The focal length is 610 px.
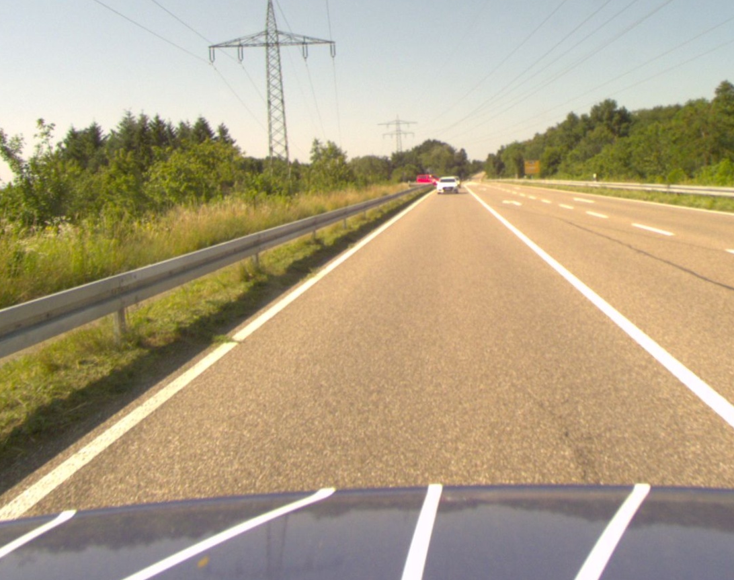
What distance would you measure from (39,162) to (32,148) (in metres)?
2.23

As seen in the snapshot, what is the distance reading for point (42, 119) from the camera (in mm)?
24686

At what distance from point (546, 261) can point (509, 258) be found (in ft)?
3.19

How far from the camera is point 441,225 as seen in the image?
64.0ft

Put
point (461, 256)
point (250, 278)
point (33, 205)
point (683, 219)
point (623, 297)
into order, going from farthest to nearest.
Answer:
point (33, 205), point (683, 219), point (461, 256), point (250, 278), point (623, 297)

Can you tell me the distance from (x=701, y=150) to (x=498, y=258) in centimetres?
3222

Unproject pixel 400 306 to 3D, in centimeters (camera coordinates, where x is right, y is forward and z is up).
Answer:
(48, 799, -18)

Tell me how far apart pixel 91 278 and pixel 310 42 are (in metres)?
66.0

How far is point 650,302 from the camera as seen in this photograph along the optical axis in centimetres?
732

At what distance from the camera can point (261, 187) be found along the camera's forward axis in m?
27.3

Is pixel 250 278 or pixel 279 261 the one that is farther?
pixel 279 261

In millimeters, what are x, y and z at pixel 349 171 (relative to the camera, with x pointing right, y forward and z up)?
(-1229, 54607, 10689)

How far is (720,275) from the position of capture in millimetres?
8670

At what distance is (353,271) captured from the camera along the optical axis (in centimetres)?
1105

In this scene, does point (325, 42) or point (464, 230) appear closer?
point (464, 230)

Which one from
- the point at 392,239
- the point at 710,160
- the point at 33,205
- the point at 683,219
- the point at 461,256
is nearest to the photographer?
the point at 461,256

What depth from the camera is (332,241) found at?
15273 millimetres

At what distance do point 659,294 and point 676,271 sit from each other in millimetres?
1946

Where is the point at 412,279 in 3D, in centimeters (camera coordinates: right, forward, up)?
(79, 988, 19)

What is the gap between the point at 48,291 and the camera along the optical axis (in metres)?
10.2

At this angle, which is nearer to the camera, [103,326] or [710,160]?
[103,326]

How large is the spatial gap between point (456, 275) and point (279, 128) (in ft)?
217

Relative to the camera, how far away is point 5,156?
80.5 feet
